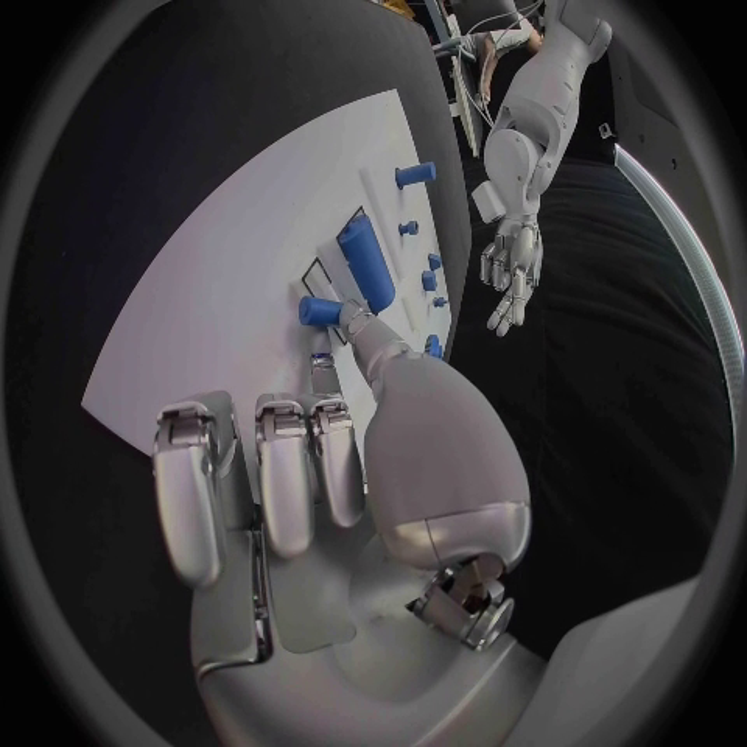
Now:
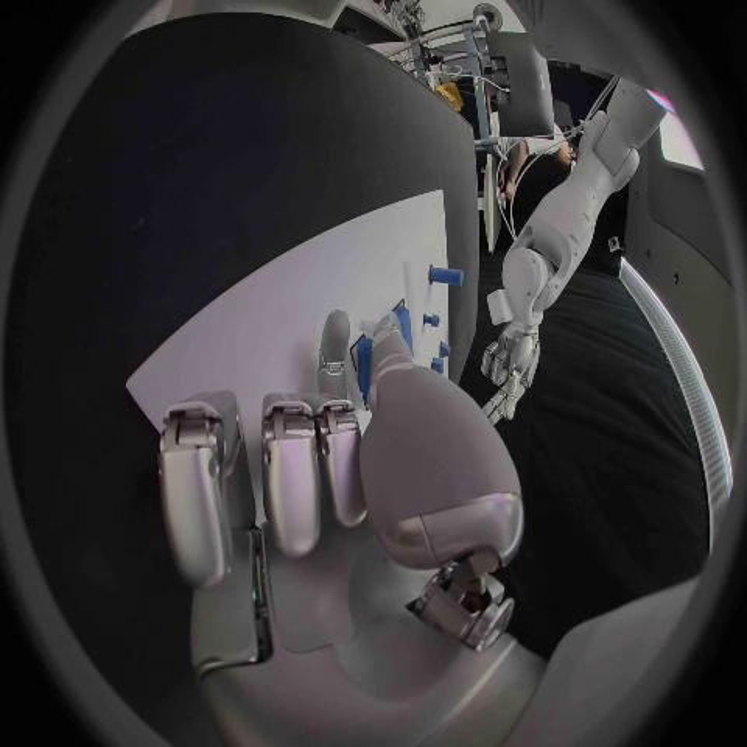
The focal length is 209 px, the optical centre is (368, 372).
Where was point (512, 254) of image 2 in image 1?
[492, 139]
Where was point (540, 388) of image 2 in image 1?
[548, 287]
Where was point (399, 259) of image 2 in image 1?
[352, 168]
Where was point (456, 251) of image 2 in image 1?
[429, 153]
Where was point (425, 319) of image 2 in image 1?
[402, 230]
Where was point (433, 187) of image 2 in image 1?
[383, 88]
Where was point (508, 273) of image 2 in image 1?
[491, 160]
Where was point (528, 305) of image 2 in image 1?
[521, 192]
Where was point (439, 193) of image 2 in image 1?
[393, 93]
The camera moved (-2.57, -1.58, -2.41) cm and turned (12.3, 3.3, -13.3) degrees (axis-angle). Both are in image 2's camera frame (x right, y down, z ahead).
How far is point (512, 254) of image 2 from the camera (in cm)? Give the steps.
In image 1: (492, 139)
Lens distortion: too large to triangulate
Depth by eye: about 29.2 cm
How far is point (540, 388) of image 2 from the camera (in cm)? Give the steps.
In image 1: (548, 287)
Lens distortion: too large to triangulate
Depth by eye: about 88.2 cm
